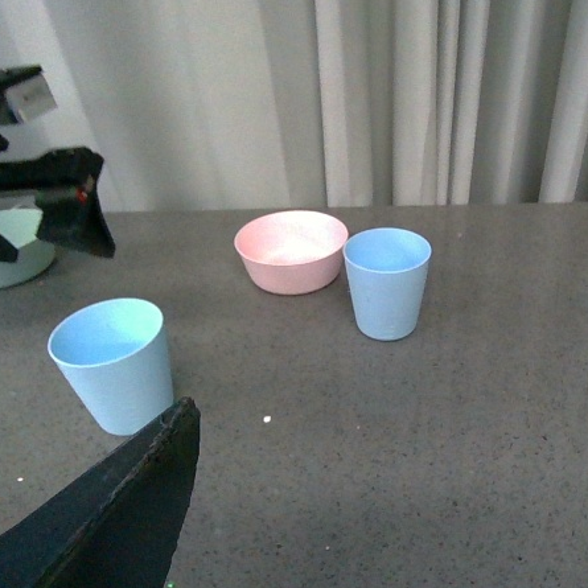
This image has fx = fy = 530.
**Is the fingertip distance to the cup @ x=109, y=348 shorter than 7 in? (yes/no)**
No.

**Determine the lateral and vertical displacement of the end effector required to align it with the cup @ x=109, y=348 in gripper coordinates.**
8.3 in left, 6.7 in down.

